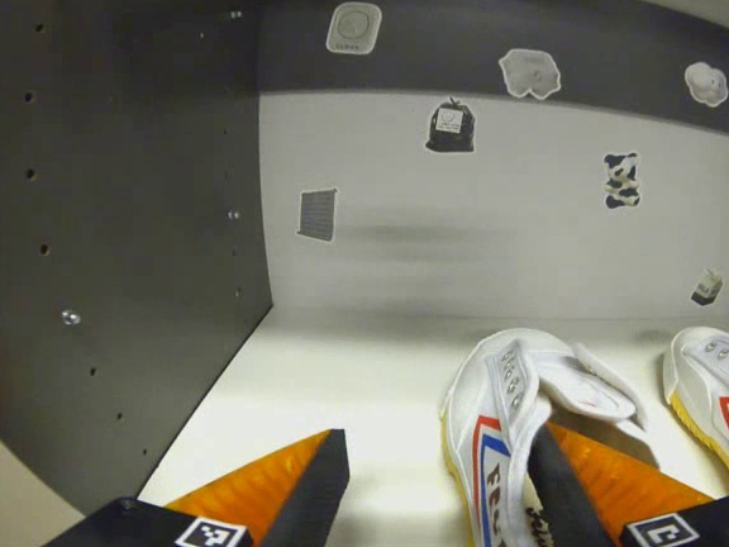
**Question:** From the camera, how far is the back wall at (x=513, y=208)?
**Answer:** approximately 12.2in

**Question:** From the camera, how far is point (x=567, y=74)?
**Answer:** approximately 9.6in

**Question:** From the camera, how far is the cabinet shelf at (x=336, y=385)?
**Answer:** approximately 11.4in

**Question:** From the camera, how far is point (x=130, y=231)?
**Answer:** approximately 7.4in

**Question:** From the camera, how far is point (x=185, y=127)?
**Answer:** approximately 8.7in

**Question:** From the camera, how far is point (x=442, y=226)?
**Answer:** approximately 13.0in

